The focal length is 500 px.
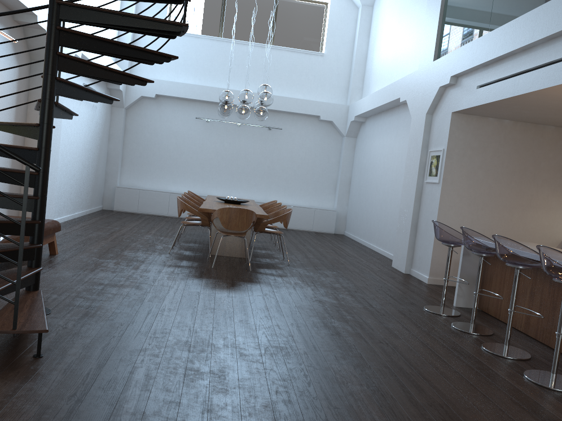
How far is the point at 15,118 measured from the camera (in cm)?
679

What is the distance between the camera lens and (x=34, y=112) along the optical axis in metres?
7.18

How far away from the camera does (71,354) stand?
126 inches

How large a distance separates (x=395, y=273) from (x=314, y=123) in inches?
246

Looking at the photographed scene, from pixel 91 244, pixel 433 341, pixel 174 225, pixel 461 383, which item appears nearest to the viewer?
pixel 461 383

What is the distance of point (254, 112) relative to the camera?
8.27m

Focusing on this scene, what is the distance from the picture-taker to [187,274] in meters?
6.05

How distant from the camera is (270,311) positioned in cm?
482

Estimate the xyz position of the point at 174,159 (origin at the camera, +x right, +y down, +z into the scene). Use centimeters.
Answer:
(-273, -130, 1283)

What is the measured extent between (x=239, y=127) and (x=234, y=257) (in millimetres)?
6090

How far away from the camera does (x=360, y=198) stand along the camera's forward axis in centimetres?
1207

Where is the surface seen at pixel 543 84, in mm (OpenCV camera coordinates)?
(2684, -1291, 5133)

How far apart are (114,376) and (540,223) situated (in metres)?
6.66

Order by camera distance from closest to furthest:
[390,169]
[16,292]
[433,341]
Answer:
[16,292] < [433,341] < [390,169]

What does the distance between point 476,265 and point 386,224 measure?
403cm

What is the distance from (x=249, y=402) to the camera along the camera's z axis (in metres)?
2.83

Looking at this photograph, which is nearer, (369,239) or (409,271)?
(409,271)

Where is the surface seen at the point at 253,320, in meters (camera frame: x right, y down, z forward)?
(-0.25, 0.98, 4.43)

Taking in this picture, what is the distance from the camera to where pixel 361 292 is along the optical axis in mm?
6158

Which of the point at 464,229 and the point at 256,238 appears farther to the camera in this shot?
the point at 256,238

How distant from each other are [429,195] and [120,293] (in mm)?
4835

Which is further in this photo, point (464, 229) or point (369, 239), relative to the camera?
point (369, 239)

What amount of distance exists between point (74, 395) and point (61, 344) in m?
0.79
